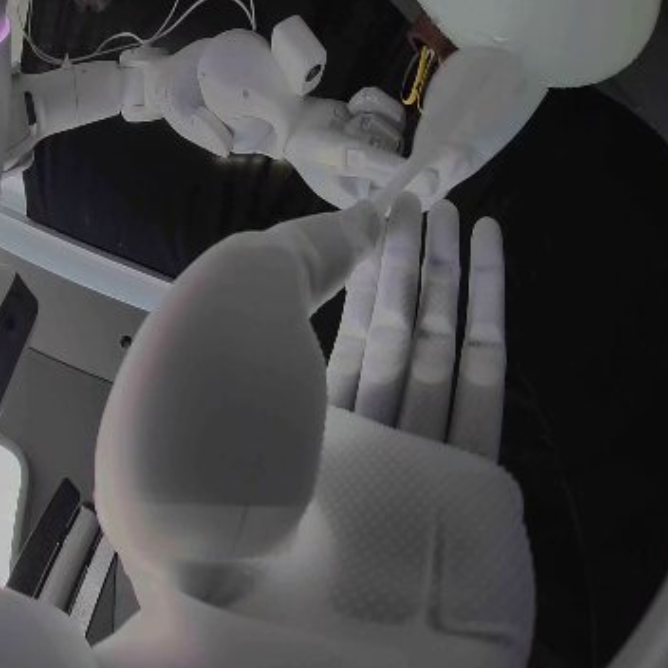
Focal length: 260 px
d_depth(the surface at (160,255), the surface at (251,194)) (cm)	19.8
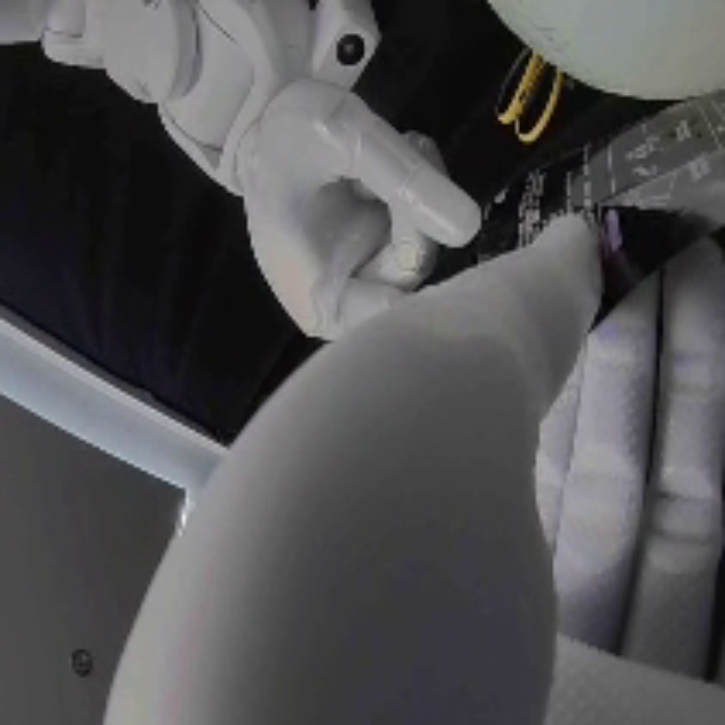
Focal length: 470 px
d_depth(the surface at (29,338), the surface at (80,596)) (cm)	20.5
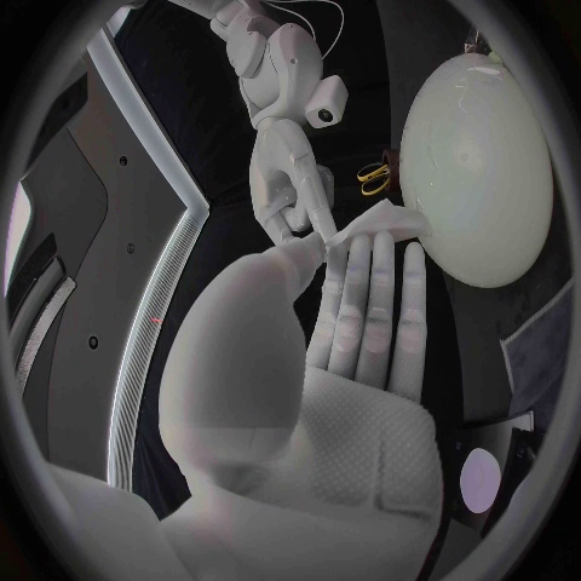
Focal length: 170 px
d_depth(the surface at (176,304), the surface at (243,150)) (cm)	20.5
